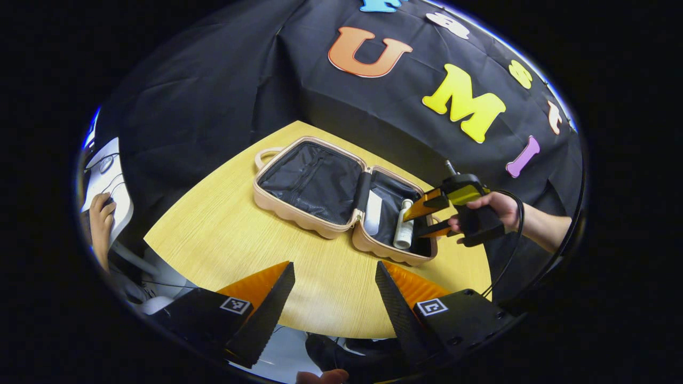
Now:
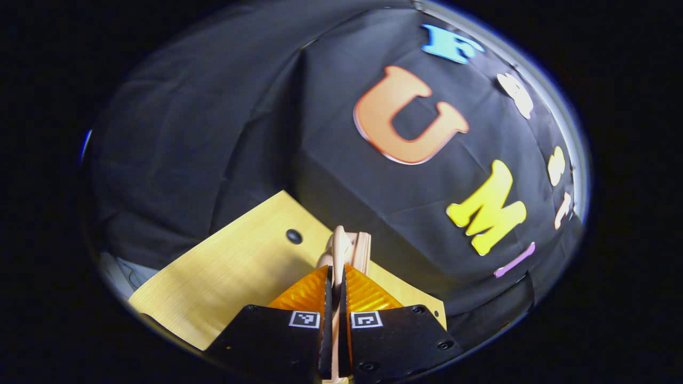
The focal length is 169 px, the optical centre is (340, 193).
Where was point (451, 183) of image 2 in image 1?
[416, 82]
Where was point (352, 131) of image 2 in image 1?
[331, 69]
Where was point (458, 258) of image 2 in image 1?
[456, 144]
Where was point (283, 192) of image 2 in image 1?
[296, 122]
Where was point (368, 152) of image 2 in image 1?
[347, 77]
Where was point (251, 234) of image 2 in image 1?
[284, 141]
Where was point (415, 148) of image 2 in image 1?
[378, 66]
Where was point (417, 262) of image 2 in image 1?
[420, 152]
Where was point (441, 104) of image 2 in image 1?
[386, 40]
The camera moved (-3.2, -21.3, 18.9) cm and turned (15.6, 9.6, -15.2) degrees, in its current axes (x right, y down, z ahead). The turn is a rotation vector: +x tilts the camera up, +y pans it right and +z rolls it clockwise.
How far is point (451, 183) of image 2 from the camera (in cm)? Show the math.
Same point in image 1: (416, 82)
Lens distortion: too large to triangulate
Estimated depth ≈ 40.8 cm
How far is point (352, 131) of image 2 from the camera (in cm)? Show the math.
Same point in image 1: (331, 69)
Lens distortion: too large to triangulate
Estimated depth ≈ 41.0 cm
